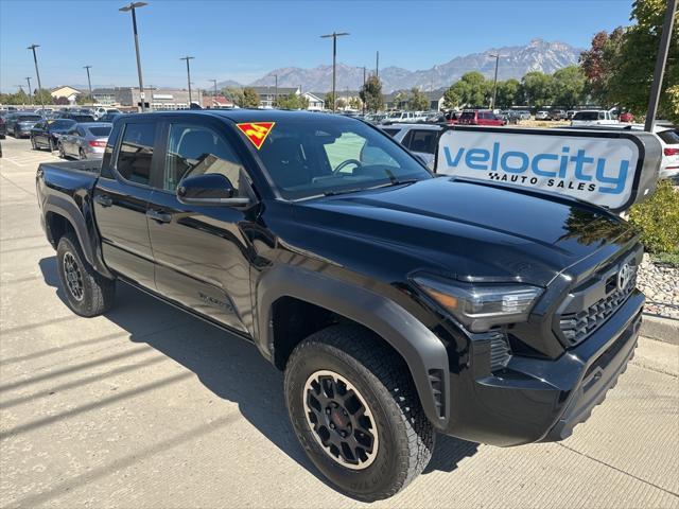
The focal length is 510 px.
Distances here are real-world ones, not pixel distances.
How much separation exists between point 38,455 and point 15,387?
963 mm

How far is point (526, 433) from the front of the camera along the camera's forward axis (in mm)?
2006

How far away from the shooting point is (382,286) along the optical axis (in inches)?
84.1

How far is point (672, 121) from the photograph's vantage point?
1136cm

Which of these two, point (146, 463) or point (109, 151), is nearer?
point (146, 463)

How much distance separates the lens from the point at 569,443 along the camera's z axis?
9.77 ft

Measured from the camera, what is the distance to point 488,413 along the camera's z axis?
1999 mm

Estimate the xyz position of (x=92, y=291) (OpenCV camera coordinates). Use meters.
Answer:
(-2.20, 0.33, 4.57)

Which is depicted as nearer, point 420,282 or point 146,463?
point 420,282

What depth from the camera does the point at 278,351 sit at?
2803mm

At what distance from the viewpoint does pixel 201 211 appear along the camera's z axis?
3047 mm

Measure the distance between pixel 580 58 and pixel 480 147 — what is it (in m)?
42.4

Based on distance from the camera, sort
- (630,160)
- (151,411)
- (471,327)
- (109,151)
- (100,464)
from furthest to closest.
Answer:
(630,160) > (109,151) > (151,411) > (100,464) > (471,327)

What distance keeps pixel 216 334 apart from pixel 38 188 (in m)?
2.51

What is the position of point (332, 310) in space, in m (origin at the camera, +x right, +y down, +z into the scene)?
(-0.03, 0.25, 2.30)

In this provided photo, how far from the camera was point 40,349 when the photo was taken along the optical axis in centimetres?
421

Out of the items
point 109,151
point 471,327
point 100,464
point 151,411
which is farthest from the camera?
point 109,151

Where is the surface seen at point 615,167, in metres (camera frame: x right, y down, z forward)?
(2.81, -0.89, 5.20)

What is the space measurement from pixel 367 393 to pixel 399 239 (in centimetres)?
70

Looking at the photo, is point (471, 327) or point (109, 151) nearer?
point (471, 327)

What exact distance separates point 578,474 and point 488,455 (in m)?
0.46

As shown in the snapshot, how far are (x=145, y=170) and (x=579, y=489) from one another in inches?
131

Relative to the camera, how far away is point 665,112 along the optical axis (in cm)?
1163
